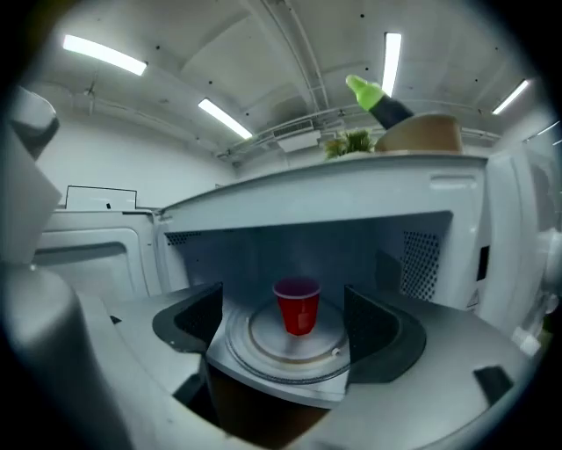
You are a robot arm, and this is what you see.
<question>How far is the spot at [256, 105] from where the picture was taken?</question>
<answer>231.7 cm</answer>
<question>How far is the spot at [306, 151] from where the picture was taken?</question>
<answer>337.1 cm</answer>
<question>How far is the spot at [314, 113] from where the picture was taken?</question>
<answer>209.4 cm</answer>
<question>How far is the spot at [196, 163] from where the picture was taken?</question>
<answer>295.1 cm</answer>
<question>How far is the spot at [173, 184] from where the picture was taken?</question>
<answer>245.1 cm</answer>
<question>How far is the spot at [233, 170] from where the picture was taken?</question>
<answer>417.0 cm</answer>
